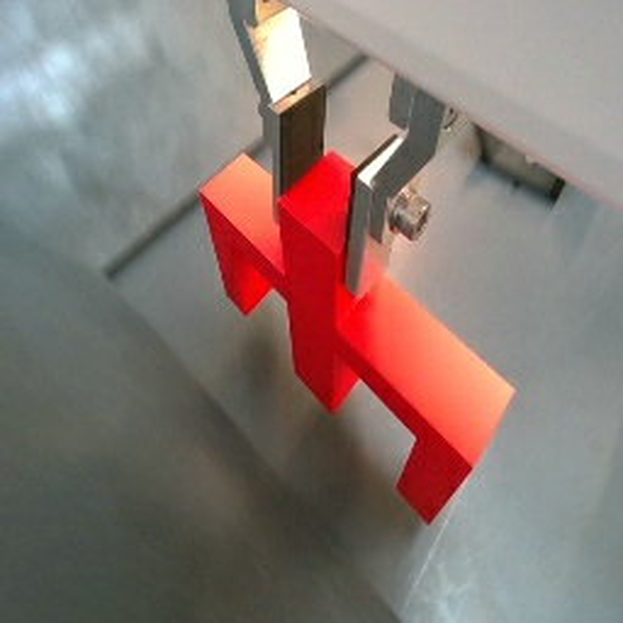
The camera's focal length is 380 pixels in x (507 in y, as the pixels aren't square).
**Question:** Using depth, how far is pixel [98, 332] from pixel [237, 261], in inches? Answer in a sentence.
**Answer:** Pixel [237, 261] lies at a distance from pixel [98, 332] of about 3.4 in.

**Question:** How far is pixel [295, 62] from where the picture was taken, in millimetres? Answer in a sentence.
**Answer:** Pixel [295, 62] sits 128 mm from the camera.

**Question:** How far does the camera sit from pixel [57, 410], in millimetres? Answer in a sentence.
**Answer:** The camera sees pixel [57, 410] at a depth of 157 mm.

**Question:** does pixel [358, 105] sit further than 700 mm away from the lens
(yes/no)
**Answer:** No.

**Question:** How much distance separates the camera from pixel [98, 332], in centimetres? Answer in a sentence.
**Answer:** Seen from the camera, pixel [98, 332] lies at a depth of 22.2 cm.

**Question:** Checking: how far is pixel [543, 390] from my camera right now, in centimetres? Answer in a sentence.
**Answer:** The distance from the camera to pixel [543, 390] is 23.7 cm.

